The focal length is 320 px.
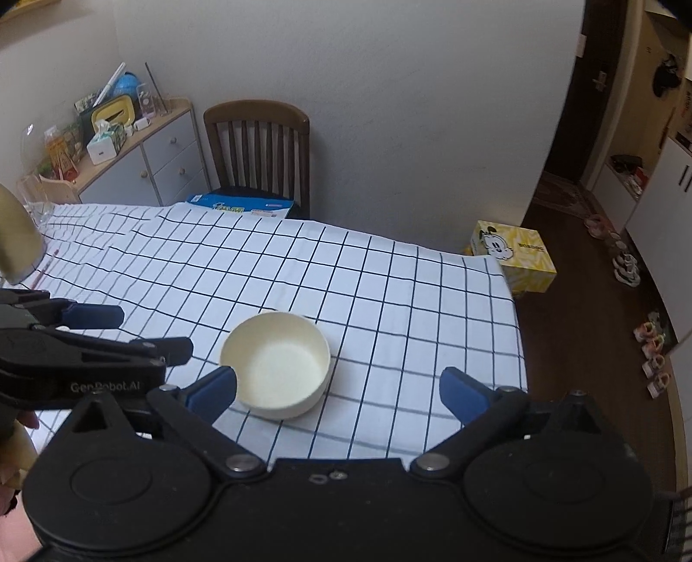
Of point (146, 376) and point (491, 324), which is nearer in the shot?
point (146, 376)

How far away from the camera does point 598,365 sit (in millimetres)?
1137

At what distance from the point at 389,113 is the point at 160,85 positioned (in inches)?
35.30

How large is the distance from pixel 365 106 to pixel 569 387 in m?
1.359

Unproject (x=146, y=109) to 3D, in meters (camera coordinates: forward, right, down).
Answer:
(0.888, -0.718, -0.688)

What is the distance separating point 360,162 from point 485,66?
55.2cm

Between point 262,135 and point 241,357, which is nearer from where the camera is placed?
point 241,357

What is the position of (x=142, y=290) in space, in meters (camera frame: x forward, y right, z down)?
(0.433, -0.306, -0.006)

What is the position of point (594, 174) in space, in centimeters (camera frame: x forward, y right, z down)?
(195.7, 215.9, -101.6)

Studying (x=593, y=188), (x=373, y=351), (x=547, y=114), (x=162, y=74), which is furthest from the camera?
(x=593, y=188)

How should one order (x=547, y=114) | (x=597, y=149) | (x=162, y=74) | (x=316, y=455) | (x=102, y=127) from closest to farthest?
(x=316, y=455), (x=102, y=127), (x=547, y=114), (x=162, y=74), (x=597, y=149)

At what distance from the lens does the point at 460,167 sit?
98.9 cm

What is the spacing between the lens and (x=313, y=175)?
3.771 feet

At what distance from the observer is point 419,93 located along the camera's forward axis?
0.829 m

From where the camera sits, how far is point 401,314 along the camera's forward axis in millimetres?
412

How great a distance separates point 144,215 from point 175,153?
59.8 centimetres

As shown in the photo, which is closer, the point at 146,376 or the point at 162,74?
the point at 146,376

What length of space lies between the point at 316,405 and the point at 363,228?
3.421 ft

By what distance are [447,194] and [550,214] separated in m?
1.376

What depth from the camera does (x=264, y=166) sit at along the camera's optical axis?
1114 mm

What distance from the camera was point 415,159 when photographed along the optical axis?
3.305 ft

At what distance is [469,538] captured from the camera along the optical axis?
36 millimetres

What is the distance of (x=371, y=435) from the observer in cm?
31.2
